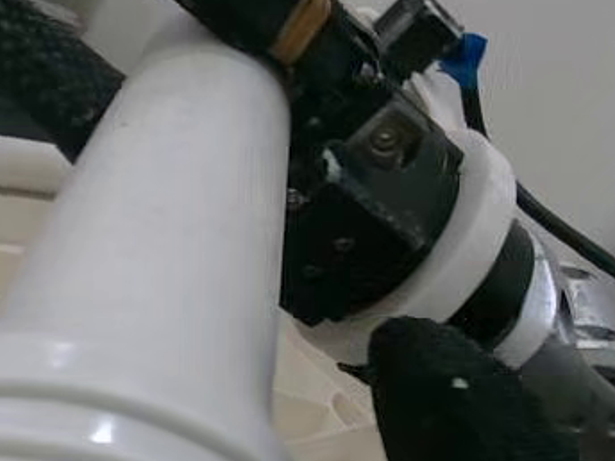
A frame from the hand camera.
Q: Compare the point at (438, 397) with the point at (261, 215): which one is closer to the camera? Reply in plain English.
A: Should be the point at (438, 397).
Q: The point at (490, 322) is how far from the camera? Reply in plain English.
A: The depth is 17.1cm.
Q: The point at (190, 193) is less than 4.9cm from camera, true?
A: Nope
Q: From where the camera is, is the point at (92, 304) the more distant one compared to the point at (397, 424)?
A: Nope
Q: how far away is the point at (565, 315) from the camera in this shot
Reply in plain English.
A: 18.1cm from the camera.
